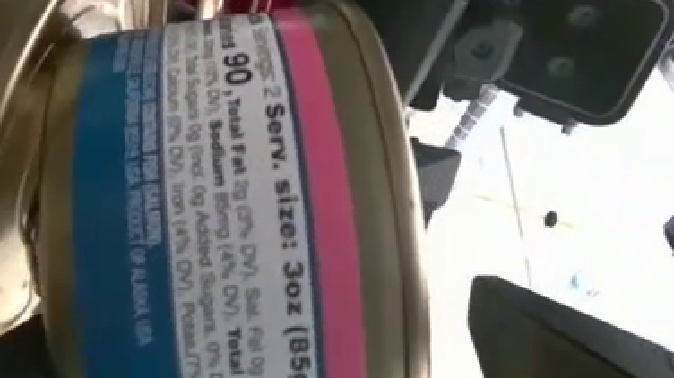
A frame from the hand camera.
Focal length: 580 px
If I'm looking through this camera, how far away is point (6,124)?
66 millimetres
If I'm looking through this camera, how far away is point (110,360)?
64 millimetres
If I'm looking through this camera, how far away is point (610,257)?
2963 millimetres
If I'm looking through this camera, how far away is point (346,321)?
67 millimetres
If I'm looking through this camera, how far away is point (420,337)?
70 millimetres
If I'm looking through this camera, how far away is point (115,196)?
65 millimetres
